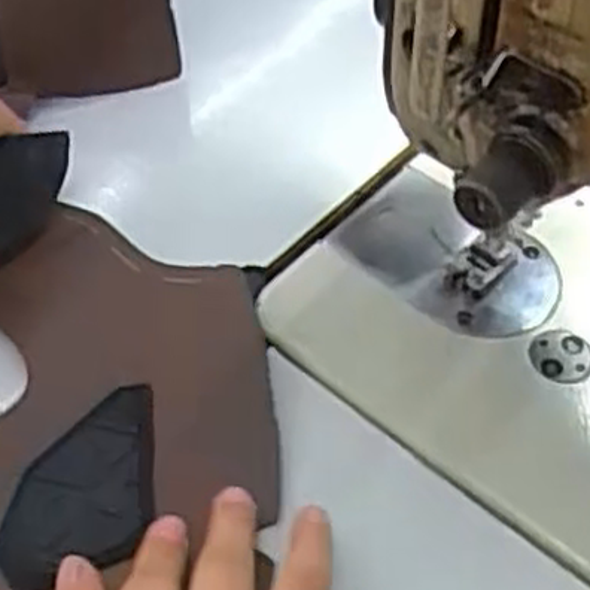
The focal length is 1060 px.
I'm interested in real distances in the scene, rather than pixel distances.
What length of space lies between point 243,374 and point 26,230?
122 mm

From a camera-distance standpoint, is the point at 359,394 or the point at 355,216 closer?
the point at 359,394

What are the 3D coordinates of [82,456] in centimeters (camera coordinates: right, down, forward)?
(-8.1, 6.1, 40.8)

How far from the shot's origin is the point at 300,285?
1.502 feet

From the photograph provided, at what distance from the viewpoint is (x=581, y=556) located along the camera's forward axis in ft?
1.277

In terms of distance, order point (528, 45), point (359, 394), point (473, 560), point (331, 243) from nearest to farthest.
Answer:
point (528, 45), point (473, 560), point (359, 394), point (331, 243)

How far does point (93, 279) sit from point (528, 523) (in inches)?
7.91

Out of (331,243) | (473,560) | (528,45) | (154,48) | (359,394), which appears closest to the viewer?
(528,45)

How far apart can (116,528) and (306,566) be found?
0.262 ft

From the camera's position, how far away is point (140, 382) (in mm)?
427

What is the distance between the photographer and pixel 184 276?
0.453 meters

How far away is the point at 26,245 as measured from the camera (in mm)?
464

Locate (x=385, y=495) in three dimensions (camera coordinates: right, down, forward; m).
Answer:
(0.033, 0.072, 0.398)

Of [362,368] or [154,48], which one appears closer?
[362,368]

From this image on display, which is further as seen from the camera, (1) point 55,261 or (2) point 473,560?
(1) point 55,261

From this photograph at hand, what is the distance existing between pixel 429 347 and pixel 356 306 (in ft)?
0.114

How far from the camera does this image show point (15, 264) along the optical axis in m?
0.460

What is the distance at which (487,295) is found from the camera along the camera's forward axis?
1.478 ft

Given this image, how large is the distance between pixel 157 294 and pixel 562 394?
16.9cm

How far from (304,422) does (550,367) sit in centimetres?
10.1

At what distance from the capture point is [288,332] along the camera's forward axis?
44.2 centimetres

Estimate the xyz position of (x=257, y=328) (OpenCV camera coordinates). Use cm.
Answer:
(-1.6, 1.3, 43.8)

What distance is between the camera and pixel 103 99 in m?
0.533
